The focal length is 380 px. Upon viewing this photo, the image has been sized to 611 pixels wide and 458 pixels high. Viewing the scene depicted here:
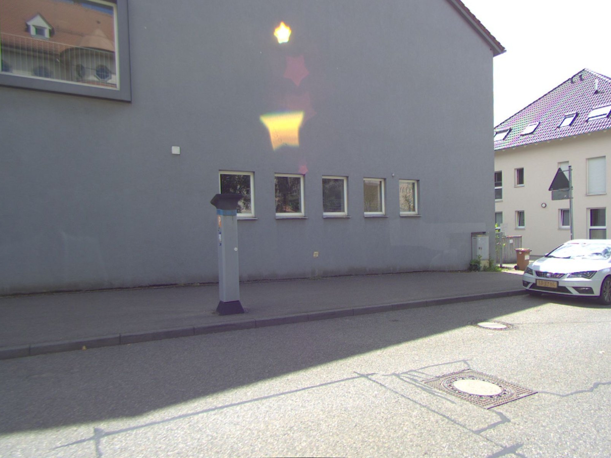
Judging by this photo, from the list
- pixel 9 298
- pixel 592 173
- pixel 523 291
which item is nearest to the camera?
pixel 9 298

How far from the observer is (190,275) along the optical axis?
9.43 m

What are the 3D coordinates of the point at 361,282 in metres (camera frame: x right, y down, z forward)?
(1.45, 1.34, 9.76)

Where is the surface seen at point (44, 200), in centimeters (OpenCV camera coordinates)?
(-546, -56, 790)

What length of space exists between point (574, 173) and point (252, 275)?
22.9 metres

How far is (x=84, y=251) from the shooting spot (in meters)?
8.28

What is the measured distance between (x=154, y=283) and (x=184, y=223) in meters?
1.58

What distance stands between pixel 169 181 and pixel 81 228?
2.16m

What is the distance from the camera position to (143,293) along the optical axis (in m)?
7.54

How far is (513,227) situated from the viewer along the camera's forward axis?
2682cm

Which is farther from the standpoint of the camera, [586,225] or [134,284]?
[586,225]

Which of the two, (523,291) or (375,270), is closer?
(523,291)

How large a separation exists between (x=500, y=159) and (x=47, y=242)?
28.3m

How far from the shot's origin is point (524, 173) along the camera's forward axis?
26.0 metres

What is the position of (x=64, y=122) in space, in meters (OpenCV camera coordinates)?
(-5.16, -2.19, 8.09)

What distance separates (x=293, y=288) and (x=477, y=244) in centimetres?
972

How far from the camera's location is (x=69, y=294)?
7.03 m

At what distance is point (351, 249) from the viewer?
473 inches

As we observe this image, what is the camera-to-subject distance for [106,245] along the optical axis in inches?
334

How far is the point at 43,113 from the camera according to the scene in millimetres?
7894

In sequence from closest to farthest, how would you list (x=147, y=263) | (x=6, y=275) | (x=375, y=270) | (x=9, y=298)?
1. (x=9, y=298)
2. (x=6, y=275)
3. (x=147, y=263)
4. (x=375, y=270)

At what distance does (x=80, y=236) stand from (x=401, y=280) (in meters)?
7.86
